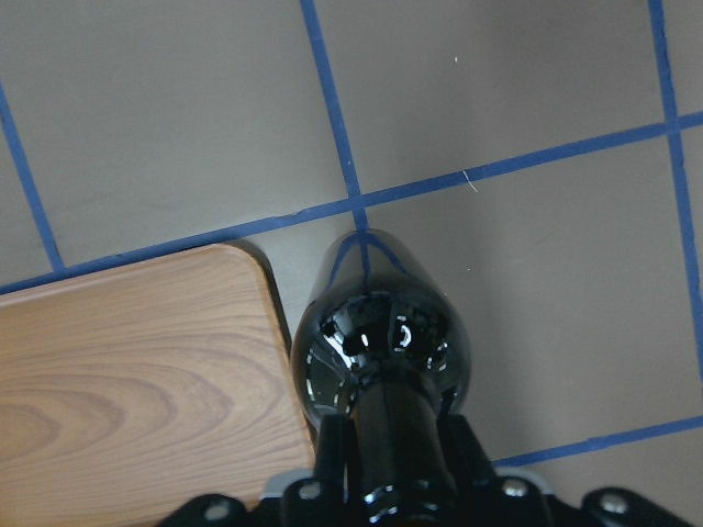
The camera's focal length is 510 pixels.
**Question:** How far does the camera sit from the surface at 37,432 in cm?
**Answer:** About 43 centimeters.

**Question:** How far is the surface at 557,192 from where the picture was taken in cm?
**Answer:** About 39 centimeters.

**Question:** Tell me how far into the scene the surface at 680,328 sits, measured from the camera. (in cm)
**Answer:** About 41 centimeters.

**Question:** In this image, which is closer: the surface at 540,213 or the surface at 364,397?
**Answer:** The surface at 364,397.

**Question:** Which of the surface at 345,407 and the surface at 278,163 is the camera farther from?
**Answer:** The surface at 278,163.

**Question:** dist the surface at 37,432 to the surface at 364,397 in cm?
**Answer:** About 39 centimeters.

